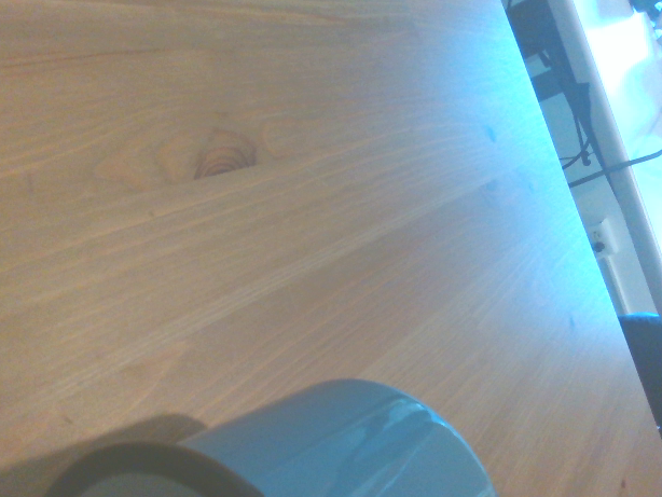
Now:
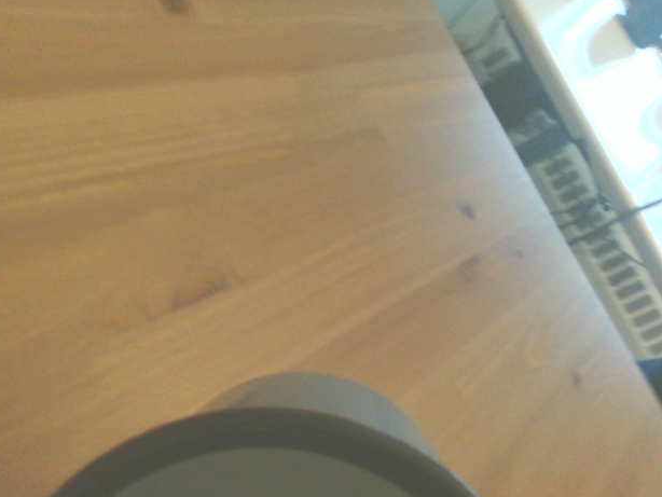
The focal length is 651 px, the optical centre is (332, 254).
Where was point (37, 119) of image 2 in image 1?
out of view
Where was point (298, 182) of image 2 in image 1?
[336, 60]
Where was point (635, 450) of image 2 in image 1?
[615, 399]
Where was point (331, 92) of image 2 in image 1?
out of view
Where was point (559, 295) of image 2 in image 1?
[560, 237]
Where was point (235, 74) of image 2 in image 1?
out of view
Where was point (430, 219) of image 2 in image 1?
[457, 133]
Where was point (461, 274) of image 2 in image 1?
[481, 197]
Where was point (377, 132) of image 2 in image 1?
[413, 25]
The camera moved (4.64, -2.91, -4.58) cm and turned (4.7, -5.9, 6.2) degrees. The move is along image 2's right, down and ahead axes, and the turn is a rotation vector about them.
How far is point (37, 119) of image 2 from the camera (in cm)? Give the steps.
In image 1: out of view, so can't triangulate
Estimated depth ≈ 27.2 cm
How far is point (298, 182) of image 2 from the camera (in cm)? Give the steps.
In image 1: (336, 60)
Lens distortion: small
With the camera's turn undone = (336, 60) rotated by (-4.7, 5.9, -6.2) degrees = (385, 113)
Parallax in x = 385 − 298 = 87 px
Pixels from centre = 385 − 332 = 53 px
Depth = (focal length × move right − pixels from centre × move ahead) / parallax = (651 × 4.64 − 53 × (-4.58)) / 87 = (3020.64 − (-242.74)) / 87 = 3263.38 / 87 = 37.5 cm
